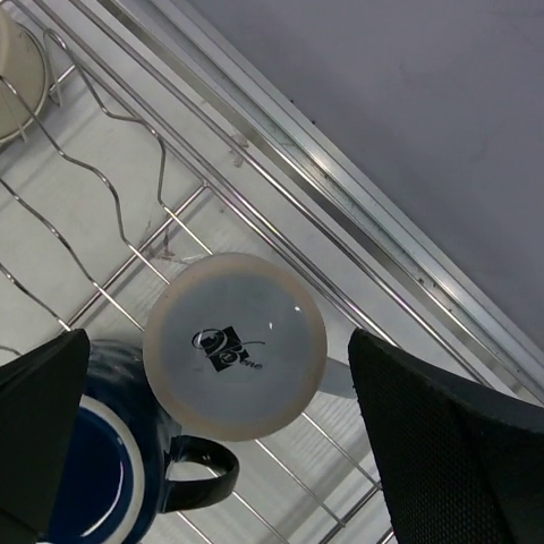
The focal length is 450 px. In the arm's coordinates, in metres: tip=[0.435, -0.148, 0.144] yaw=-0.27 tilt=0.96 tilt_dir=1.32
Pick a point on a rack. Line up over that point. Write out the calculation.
Rack: at (105, 237)
Where the gripper would land: (217, 331)
Offset right in the image ≈ -0.075 m
Offset up in the image ≈ 0.054 m
Image right, in the arm's axes = (cos(yaw), sin(yaw)) = (cos(-0.27), sin(-0.27)) = (0.964, -0.267)
Image up, in the arm's axes = (-sin(yaw), cos(yaw)) = (0.267, 0.964)
Move = offset right × image right + offset up × image up = -0.075 × (0.964, -0.267) + 0.054 × (0.267, 0.964) = (-0.058, 0.072) m
Target = tip + move = (0.435, -0.148) + (-0.058, 0.072) = (0.377, -0.076) m
Length of the move = √((-0.058)² + 0.072²) = 0.092 m
Lined up to begin with (within 0.02 m)? 0.092 ≥ 0.02, so no
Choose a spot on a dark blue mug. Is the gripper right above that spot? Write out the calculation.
Dark blue mug: at (126, 442)
Where the gripper would land: (217, 331)
Offset right in the image ≈ -0.034 m
Offset up in the image ≈ -0.043 m
Image right, in the arm's axes = (cos(yaw), sin(yaw)) = (cos(-0.27), sin(-0.27)) = (0.964, -0.267)
Image up, in the arm's axes = (-sin(yaw), cos(yaw)) = (0.267, 0.964)
Move = offset right × image right + offset up × image up = -0.034 × (0.964, -0.267) + (-0.043) × (0.267, 0.964) = (-0.044, -0.032) m
Target = tip + move = (0.435, -0.148) + (-0.044, -0.032) = (0.391, -0.180) m
Length of the move = √((-0.044)² + (-0.032)²) = 0.054 m
Lined up (within 0.02 m)? 0.054 ≥ 0.02, so no
